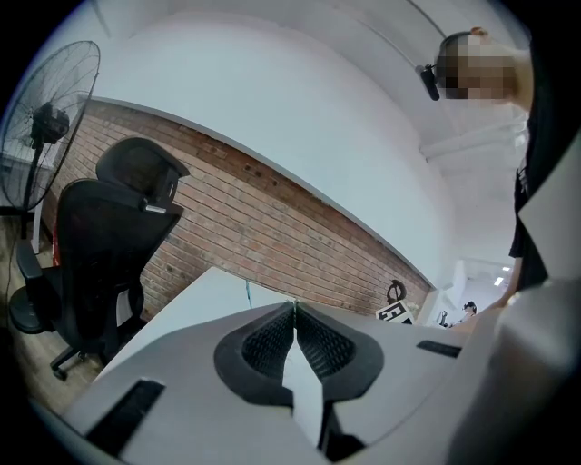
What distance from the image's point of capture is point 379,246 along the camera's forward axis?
1.152 m

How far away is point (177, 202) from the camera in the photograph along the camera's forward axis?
25.97 inches

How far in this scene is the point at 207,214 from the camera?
0.720 metres

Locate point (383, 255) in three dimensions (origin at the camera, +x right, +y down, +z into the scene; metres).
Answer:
(0.894, 0.215, 1.183)

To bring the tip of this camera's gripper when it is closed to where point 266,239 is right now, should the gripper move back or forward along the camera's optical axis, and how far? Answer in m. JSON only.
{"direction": "forward", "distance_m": 0.727}

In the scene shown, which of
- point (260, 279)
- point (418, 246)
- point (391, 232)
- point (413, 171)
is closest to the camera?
point (260, 279)

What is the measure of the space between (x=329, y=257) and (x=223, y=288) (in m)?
0.723

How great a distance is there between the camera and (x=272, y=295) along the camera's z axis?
792 mm

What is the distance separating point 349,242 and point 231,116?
3.821 feet

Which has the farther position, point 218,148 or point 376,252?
point 376,252

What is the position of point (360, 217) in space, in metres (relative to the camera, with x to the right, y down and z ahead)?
(0.474, -0.111, 0.879)

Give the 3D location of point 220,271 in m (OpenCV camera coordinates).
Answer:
(-0.419, 0.220, 0.737)

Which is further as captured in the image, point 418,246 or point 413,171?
point 418,246

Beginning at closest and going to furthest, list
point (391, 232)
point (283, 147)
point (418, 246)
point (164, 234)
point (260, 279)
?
point (164, 234)
point (283, 147)
point (260, 279)
point (391, 232)
point (418, 246)

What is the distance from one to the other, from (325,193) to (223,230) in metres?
0.638

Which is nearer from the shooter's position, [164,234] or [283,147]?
[164,234]

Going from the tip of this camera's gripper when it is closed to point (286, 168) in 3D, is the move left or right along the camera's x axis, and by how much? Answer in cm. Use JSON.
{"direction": "left", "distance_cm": 3.7}

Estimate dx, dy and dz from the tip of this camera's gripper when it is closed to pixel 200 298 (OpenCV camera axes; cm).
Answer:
(-34.6, 18.6, 31.4)

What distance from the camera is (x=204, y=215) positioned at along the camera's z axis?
71.6 centimetres

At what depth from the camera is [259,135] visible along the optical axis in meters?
0.647

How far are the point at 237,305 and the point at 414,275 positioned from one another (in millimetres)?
2127

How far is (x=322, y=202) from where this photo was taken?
36.90 inches

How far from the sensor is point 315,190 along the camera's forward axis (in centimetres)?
78.7

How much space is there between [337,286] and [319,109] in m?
1.315

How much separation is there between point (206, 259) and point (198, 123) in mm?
783

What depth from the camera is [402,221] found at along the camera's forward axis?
1.041 m

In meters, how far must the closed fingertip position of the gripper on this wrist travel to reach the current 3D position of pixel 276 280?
0.813
